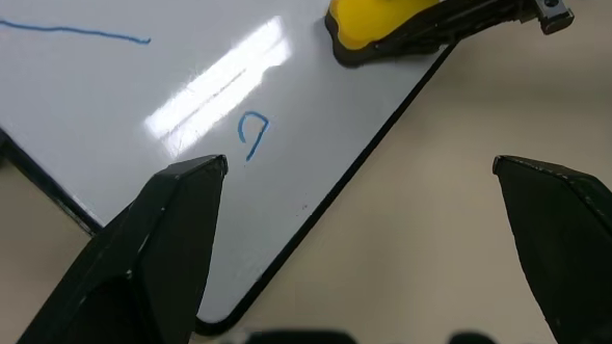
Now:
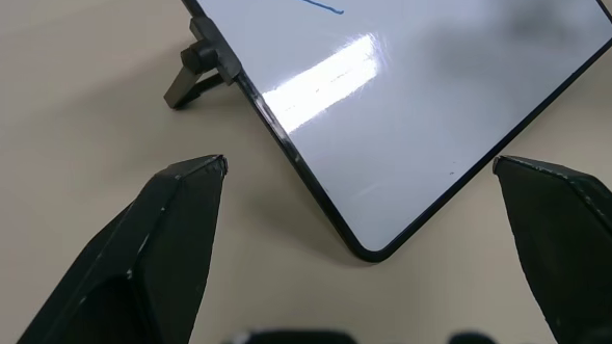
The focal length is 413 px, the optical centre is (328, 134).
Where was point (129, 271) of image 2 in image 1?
on the gripper
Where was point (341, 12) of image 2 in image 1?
[147, 42]
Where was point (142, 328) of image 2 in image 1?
on the gripper
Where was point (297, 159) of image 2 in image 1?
hidden
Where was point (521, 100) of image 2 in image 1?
[378, 106]
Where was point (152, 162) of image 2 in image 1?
out of view
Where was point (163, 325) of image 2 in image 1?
on the gripper
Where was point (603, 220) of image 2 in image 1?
on the gripper
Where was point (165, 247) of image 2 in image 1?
on the gripper
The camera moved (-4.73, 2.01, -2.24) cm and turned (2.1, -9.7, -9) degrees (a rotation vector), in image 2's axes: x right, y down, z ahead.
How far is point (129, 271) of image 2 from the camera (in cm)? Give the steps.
Same point in image 1: it moves with the camera, so can't triangulate
Depth by eye: about 5.8 cm
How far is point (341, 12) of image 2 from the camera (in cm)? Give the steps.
Same point in image 1: (147, 42)
Lens distortion: small
Corrected for the turn = (147, 42) rotated by (-2.1, 9.7, 9) degrees = (240, 42)
Parallax in x = 240 - 341 = -101 px
Pixels from centre = 240 - 328 = -88 px
Depth = (focal length * move right - pixels from centre * move ahead) / parallax = (413 * (-4.73) - (-88) * (-2.24)) / (-101) = (-1953.49 - 197.12) / (-101) = -2150.61 / (-101) = 21.3 cm
